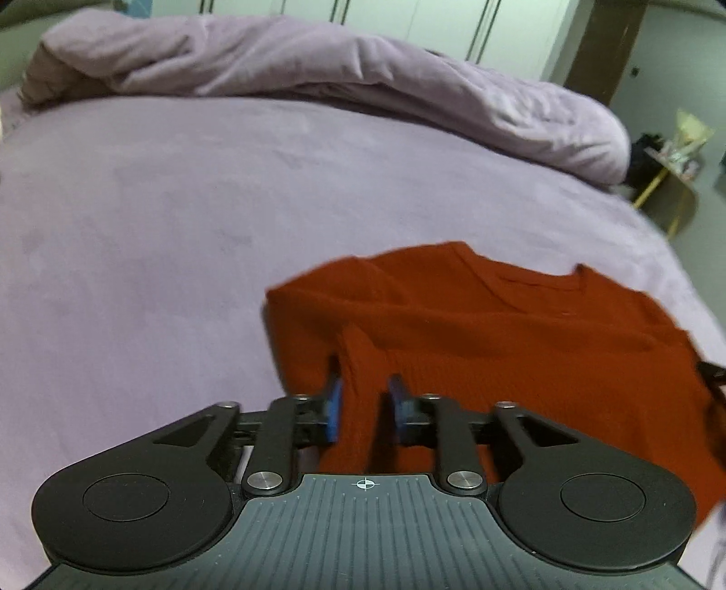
From the lens, the spot at pixel (483, 312) is about 22.6 cm away.
From the lens, the spot at pixel (192, 107) is about 47.3 cm away.
From the lens, the spot at pixel (641, 352) is about 24.6 cm away.
